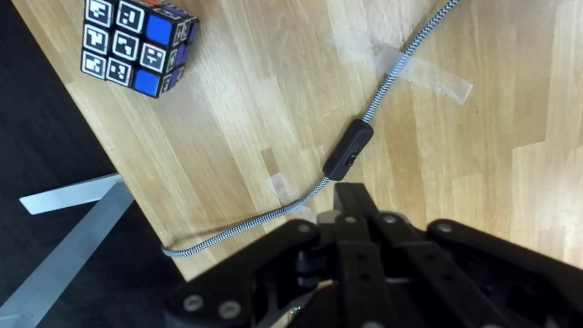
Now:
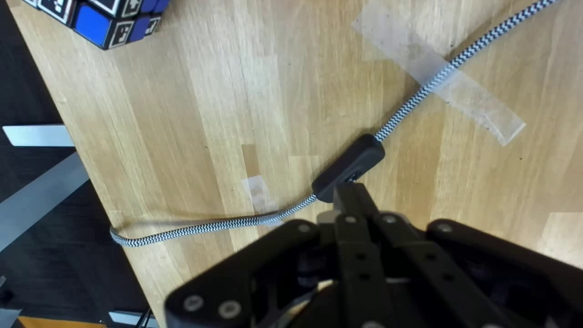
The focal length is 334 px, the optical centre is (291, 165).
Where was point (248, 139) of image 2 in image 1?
[264, 145]
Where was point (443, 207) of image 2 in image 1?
[429, 164]
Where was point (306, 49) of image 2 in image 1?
[296, 66]
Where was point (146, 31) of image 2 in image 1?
[177, 78]
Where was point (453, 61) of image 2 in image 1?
[406, 51]
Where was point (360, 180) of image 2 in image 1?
[359, 157]
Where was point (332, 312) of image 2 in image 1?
on the gripper
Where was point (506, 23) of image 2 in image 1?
[436, 16]
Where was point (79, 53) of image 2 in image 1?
[122, 108]
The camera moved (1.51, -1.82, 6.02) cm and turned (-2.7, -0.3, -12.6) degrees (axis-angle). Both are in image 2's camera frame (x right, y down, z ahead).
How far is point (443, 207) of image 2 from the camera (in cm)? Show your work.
In image 1: (429, 164)
Lens distortion: small
Without the rotation = (429, 164) rotated by (2.7, 0.3, 12.6) degrees = (430, 179)
Parallax in y = 179 − 207 = -28 px
Pixels from centre = 179 − 165 = 14 px
Depth = (focal length × move down − pixels from centre × move ahead) ÷ parallax = (334 × (-1.82) − 14 × 6.02) ÷ (-28) = (-607.88 − 84.28) ÷ (-28) = -692.16 ÷ (-28) = 24.7 cm
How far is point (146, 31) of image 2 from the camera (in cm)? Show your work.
In image 1: (177, 78)
Lens distortion: small
Without the rotation = (177, 78) rotated by (2.7, 0.3, 12.6) degrees = (201, 38)
Parallax in x = 201 − 146 = 55 px
Pixels from centre = 201 − 291 = -90 px
Depth = (focal length × move right − pixels from centre × move ahead) ÷ parallax = (334 × 1.51 − (-90) × 6.02) ÷ 55 = (504.34 − (-541.8)) ÷ 55 = 1046.14 ÷ 55 = 19.0 cm
